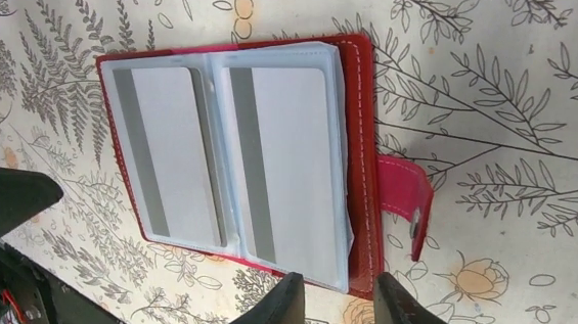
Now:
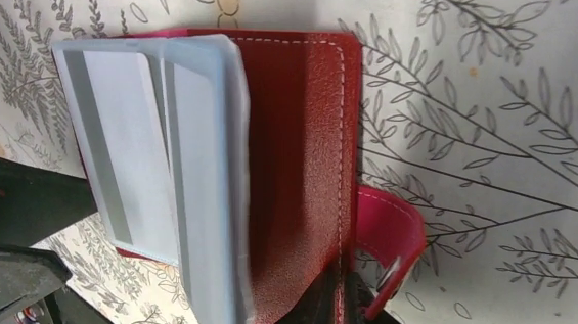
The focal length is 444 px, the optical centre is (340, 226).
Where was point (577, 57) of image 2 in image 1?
[500, 35]
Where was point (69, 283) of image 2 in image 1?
[69, 280]
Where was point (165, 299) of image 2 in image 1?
[170, 280]
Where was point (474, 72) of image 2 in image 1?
[431, 50]
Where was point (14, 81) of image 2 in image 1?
[36, 87]
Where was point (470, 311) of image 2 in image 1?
[438, 242]
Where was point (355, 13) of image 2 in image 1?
[344, 12]
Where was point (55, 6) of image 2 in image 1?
[86, 19]
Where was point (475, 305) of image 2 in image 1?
[441, 236]
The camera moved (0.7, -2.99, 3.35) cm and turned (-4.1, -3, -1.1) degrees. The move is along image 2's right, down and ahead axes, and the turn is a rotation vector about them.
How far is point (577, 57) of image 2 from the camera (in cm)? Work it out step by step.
In image 1: (500, 35)
Lens distortion: small
Corrected for the turn = (500, 35) rotated by (4.1, 3, 1.1) degrees = (537, -5)
Shift in y = -5 - 57 = -62 px
Pixels from centre = -5 - 226 = -231 px
Depth = (focal length · move down - pixels from centre · move ahead) / shift = (444 · (-2.99) - (-231) · 3.35) / (-62) = (-1327.56 - (-773.85)) / (-62) = -553.71 / (-62) = 8.9 cm
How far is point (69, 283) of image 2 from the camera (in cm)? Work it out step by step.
In image 1: (69, 280)
Lens distortion: small
Corrected for the turn = (69, 280) rotated by (4.1, 3, 1.1) degrees = (101, 242)
Shift in y = 242 - 283 = -41 px
Pixels from centre = 242 - 226 = 16 px
Depth = (focal length · move down - pixels from centre · move ahead) / shift = (444 · (-2.99) - 16 · 3.35) / (-41) = (-1327.56 - 53.6) / (-41) = -1381.16 / (-41) = 33.7 cm
